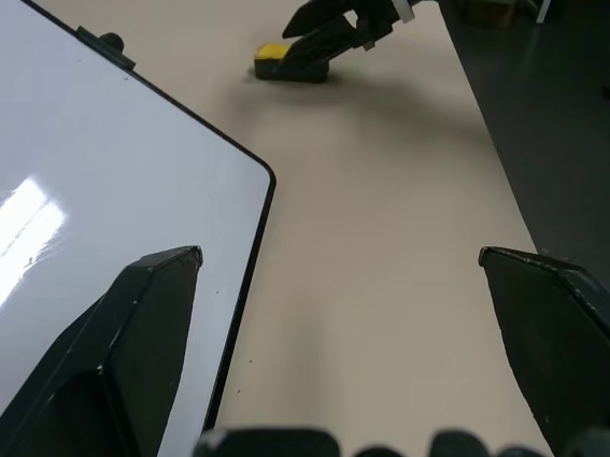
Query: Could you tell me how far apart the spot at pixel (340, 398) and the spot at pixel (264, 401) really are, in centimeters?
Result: 3.1 cm
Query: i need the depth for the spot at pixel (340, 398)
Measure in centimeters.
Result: 17.3 cm
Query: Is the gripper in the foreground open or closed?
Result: The gripper is open, with a wide gap between its two jaws.
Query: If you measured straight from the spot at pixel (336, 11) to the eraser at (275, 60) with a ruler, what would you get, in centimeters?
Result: 7.1 cm
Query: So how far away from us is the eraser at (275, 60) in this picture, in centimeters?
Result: 37.7 cm
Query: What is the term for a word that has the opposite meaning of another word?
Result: An antonym
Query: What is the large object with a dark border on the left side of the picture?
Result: A whiteboard
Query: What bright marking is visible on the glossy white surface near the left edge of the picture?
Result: A bright white reflection of light is visible on the glossy surface.
